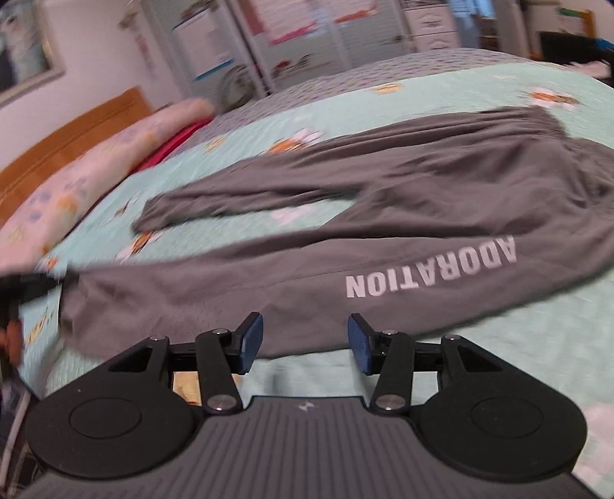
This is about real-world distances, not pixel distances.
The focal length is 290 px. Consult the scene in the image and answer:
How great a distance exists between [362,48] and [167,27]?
72.80 inches

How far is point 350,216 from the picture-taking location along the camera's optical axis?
260 mm

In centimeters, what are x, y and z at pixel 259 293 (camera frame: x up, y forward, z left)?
(-3.1, 21.8, 3.9)

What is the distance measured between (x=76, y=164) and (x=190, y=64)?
1911mm

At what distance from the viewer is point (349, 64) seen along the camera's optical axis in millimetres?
2027

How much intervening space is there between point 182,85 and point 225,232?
9.062 ft

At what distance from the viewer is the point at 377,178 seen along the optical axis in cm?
29.1

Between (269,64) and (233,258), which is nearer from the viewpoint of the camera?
(233,258)

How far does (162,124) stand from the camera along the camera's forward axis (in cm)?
126.9

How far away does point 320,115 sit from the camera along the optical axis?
66.1 centimetres

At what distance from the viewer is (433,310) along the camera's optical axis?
167 mm

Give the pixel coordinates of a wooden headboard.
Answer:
(69, 134)

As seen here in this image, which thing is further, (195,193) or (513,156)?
(195,193)

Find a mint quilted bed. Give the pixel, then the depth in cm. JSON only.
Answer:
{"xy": [518, 346], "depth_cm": 12.4}

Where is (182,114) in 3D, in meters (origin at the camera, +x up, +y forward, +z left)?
(0.817, 1.419, 0.745)

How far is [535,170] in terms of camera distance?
0.680ft

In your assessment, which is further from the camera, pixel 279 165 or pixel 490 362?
pixel 279 165

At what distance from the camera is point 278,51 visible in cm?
201.4

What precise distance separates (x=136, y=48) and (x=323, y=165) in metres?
2.560
